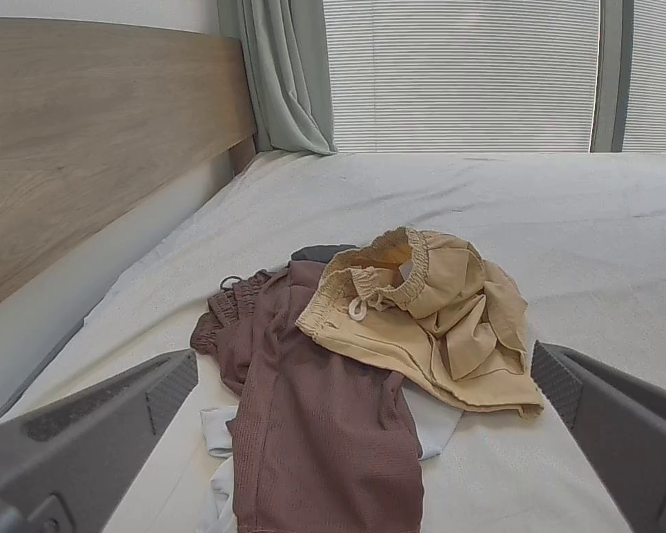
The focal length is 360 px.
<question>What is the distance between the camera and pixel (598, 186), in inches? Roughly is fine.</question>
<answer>37</answer>
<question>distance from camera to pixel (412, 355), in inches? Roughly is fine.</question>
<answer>16</answer>
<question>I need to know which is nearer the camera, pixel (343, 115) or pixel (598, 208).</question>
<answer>pixel (598, 208)</answer>
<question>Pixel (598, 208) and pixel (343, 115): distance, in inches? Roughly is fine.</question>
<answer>42</answer>
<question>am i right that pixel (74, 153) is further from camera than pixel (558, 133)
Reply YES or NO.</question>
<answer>NO.</answer>
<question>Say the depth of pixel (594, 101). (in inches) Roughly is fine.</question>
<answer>50</answer>
